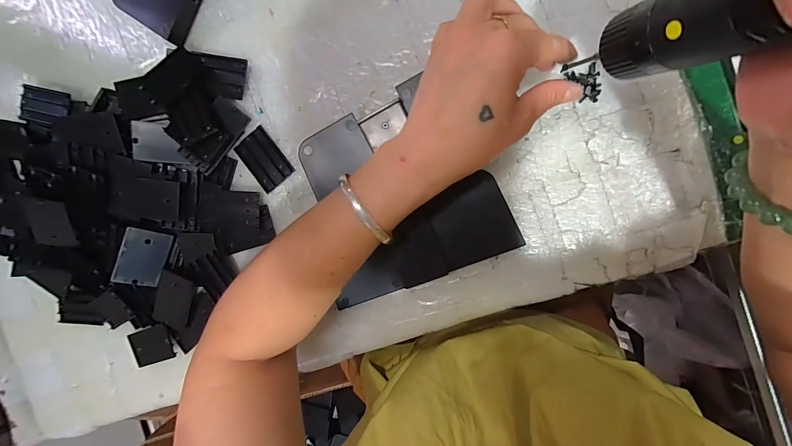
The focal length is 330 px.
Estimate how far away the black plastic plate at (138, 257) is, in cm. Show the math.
Opposite edges: (148, 230), (132, 284)
Real span ≈ 5.3 cm
Span in pixels = √((148 - 132)² + (284 - 230)²) = 56 px
Depth = focal length × real span / span in pixels = 330 × 5.3 / 56 = 31.2 cm
